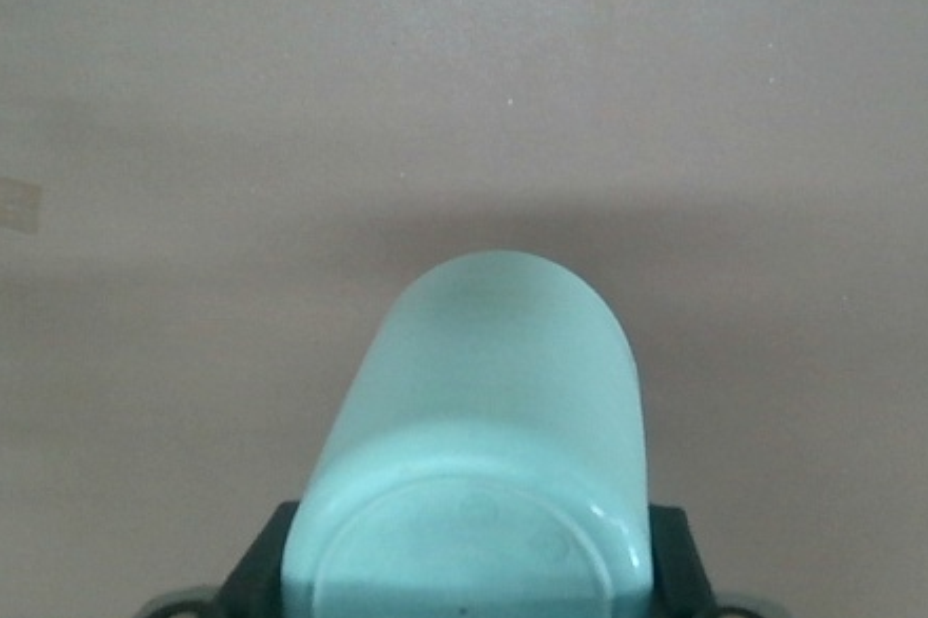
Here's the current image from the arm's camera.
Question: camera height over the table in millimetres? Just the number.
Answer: 367

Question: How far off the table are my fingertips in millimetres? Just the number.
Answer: 219

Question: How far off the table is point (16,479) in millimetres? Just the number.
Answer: 0

